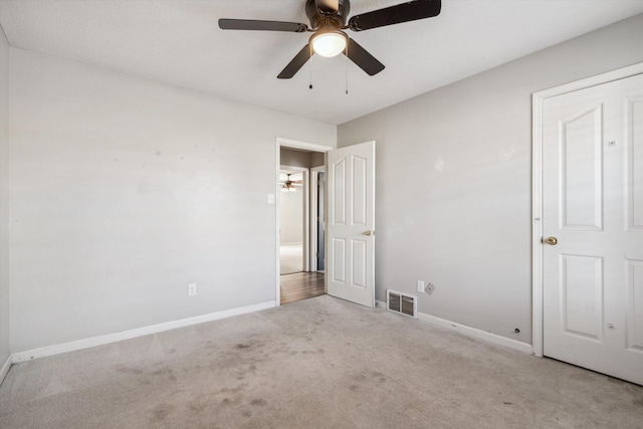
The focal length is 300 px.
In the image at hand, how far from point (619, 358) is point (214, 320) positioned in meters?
3.53

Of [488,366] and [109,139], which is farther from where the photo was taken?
[109,139]

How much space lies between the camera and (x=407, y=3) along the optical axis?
5.15 feet

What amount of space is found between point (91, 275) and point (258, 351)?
164 centimetres

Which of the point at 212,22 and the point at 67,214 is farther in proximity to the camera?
the point at 67,214

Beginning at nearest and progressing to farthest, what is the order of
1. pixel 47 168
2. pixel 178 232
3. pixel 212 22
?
pixel 212 22 → pixel 47 168 → pixel 178 232

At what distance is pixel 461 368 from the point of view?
89.7 inches

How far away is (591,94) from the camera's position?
2.24 meters

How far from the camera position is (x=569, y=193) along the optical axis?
92.2 inches

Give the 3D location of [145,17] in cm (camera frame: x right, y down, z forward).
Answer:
(-121, -135, 204)

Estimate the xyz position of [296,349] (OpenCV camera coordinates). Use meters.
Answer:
(-0.22, 1.18, 2.60)

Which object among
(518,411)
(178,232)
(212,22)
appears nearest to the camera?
(518,411)

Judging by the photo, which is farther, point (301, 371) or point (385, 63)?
point (385, 63)

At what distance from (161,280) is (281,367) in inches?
62.5

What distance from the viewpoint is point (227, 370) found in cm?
225

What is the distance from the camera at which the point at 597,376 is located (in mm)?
2154

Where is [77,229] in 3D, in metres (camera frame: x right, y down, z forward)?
(-2.13, 0.13, 2.60)

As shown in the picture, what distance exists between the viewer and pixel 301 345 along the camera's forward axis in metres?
2.68

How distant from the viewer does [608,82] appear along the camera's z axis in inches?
85.4

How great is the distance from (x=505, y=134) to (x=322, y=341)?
2535 millimetres

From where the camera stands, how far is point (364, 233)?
383cm

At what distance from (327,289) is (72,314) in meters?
2.92

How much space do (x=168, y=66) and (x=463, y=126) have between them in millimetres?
2878
